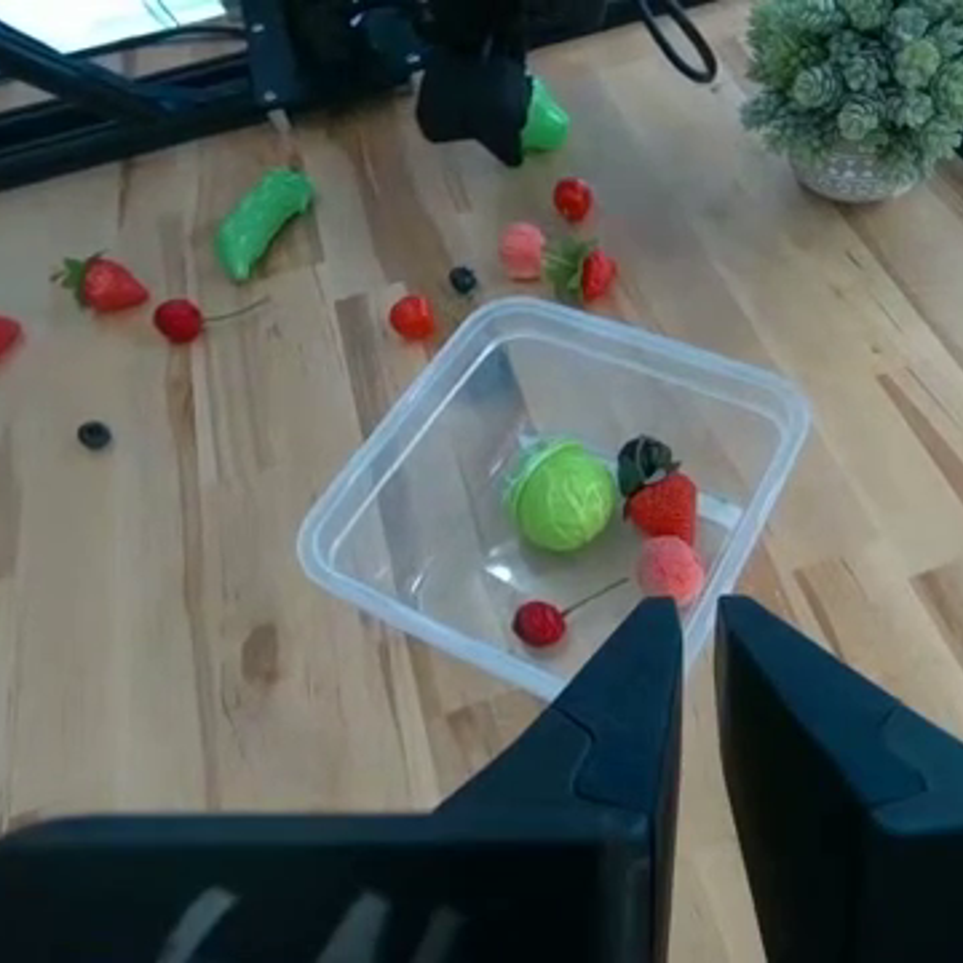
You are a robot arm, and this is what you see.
### In the photo, is the green ball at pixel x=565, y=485 further right or further left than the strawberry at pixel x=102, y=282?
Right

### To put the green ball at the strawberry at pixel x=102, y=282, which way in the frame must it move? Answer with up or down.
Up

### Is the green ball narrow enough for gripper fingers that max out at 10 cm? Yes or no?
Yes

